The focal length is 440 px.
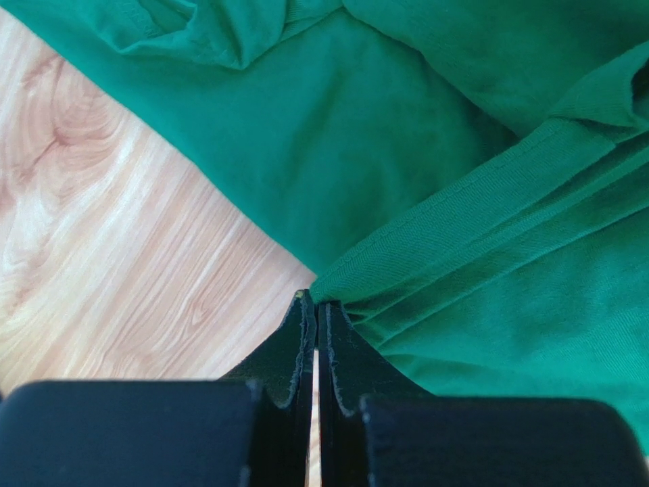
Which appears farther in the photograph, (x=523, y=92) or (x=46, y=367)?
(x=46, y=367)

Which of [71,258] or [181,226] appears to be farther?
[71,258]

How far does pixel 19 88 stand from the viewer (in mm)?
212

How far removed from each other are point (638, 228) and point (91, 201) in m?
0.236

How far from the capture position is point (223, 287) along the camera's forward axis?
21.5 cm

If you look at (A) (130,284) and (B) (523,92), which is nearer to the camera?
(B) (523,92)

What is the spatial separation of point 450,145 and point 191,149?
0.347 ft

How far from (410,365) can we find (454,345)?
2.1 centimetres

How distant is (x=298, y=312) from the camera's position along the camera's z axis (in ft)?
0.398

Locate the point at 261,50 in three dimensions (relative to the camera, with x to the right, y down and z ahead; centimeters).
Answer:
(-2.5, -7.6, 17.3)

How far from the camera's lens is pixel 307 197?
0.181 meters

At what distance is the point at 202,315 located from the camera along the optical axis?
0.222 meters

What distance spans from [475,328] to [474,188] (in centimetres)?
5.7

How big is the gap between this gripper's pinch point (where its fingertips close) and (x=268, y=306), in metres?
0.068

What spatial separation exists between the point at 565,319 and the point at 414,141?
0.283 feet

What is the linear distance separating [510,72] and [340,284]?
93mm

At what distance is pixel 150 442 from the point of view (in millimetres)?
30

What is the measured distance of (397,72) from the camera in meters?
0.167

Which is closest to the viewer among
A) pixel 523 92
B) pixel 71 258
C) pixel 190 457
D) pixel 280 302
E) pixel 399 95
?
pixel 190 457

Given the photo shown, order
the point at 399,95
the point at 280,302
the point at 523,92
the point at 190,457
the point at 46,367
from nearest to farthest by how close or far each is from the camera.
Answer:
the point at 190,457
the point at 523,92
the point at 399,95
the point at 280,302
the point at 46,367

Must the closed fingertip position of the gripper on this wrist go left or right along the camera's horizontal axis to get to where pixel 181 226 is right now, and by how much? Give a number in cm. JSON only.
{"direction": "left", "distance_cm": 6.7}

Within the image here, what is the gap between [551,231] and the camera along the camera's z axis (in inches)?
5.66

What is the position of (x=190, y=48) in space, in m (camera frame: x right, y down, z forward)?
(-0.053, -0.077, 0.174)

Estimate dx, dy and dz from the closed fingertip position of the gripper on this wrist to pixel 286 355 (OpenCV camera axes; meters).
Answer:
(-0.006, 0.003, -0.059)

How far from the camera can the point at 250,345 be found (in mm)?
220

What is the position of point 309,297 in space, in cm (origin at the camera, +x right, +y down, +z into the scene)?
(-0.5, 1.7, 13.6)

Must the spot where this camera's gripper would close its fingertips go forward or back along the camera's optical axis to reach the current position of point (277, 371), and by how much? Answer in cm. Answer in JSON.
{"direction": "back", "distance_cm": 6.8}
